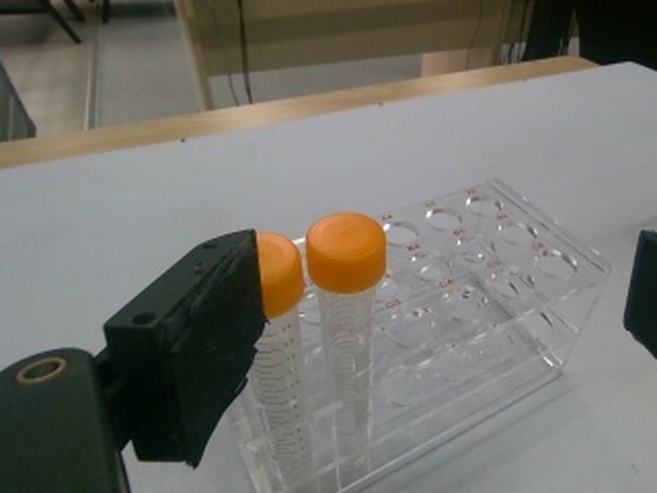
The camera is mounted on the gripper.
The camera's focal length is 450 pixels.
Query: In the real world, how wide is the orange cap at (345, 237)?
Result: 2.0 cm
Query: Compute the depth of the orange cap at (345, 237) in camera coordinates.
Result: 11.4 cm
